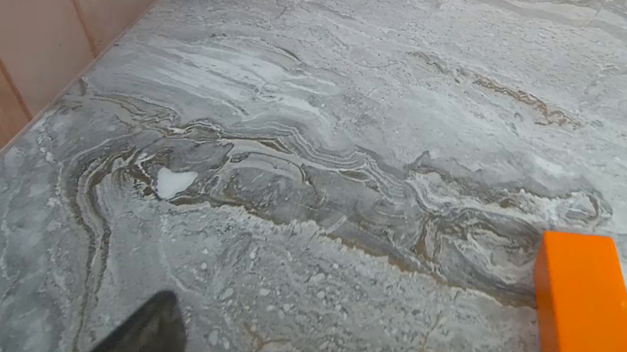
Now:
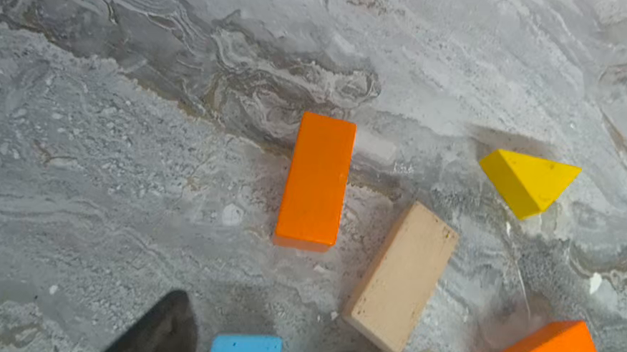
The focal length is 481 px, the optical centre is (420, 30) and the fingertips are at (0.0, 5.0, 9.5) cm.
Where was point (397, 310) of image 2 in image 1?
out of view
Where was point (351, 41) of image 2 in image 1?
[556, 161]
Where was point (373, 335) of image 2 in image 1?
out of view
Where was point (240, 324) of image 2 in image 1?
out of view
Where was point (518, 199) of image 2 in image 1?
out of view
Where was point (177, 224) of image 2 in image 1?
out of view
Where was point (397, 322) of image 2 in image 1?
out of view
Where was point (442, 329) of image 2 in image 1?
out of view
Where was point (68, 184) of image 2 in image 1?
out of view
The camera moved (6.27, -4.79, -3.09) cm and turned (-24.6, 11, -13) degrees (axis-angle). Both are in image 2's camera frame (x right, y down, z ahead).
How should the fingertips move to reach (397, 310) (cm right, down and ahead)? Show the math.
In image 1: out of view, so can't triangulate
Depth by eye ≈ 22.4 cm
Right of the camera ≈ -1.1 cm
Down from the camera ≈ 12.2 cm
Offset = (right, down, depth) - fingertips = (-1.1, 12.2, 22.4) - (0.0, 5.0, 9.5) = (-1.1, 7.2, 12.9) cm
Between the fingers? no
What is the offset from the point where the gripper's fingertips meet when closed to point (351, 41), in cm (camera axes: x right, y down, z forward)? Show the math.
In image 1: (556, 161)
Lens distortion: small
With the camera's turn undone = (556, 161) rotated by (24.6, -11, 13) degrees = (449, -34)
Disparity in x = 449 - 351 = 98 px
Pixels from centre = 449 - 420 = 29 px
Depth = (focal length · move right - pixels from centre · move ahead) / disparity = (481 · 6.27 - 29 · (-3.09)) / 98 = (3015.87 - (-89.61)) / 98 = 3105.48 / 98 = 31.7 cm
Right of the camera = (x - centre x) · depth / focal length = (351 - 420) · 31.7 / 481 = -4.5 cm
Down from the camera = (y - centre y) · depth / focal length = (41 - 30) · 31.7 / 481 = 0.7 cm
Offset = (right, down, depth) - fingertips = (-4.5, 0.7, 31.7) - (0.0, 5.0, 9.5) = (-4.5, -4.3, 22.2) cm
Between the fingers? no
